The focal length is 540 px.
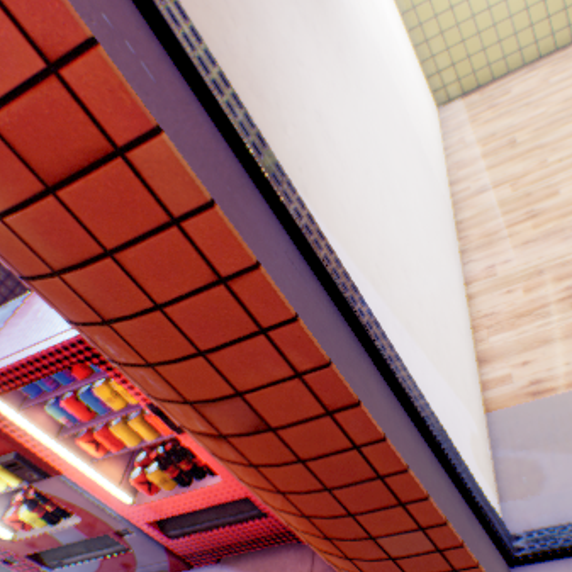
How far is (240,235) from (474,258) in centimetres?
406

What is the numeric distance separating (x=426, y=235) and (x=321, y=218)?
209cm

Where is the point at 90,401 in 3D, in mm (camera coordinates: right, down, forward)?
(-1063, 660, 3169)

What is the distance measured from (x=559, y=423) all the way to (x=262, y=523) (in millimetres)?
2016

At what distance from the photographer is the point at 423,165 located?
5.00 metres

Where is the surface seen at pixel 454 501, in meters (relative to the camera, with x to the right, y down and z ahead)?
(0.74, 0.95, 2.22)

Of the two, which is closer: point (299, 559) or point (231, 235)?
point (231, 235)

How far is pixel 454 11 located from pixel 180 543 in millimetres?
7477

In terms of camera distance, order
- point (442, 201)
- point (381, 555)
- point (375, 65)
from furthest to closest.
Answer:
point (442, 201) > point (375, 65) > point (381, 555)

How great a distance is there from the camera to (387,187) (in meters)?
3.27

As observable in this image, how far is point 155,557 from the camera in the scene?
3.88 meters

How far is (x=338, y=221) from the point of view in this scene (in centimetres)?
221

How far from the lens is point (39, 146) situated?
4.45 ft

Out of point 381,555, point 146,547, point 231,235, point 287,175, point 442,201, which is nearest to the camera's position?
point 231,235

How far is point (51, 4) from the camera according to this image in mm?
1169

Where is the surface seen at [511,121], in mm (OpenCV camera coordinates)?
(2895, -2076, 6788)

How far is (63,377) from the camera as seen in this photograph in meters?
3.08

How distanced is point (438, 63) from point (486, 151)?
2.24 meters

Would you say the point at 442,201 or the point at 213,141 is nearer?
the point at 213,141

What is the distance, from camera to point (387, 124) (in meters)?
4.02

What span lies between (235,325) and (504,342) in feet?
9.96

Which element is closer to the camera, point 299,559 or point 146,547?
point 299,559

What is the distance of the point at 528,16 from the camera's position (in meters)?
7.50
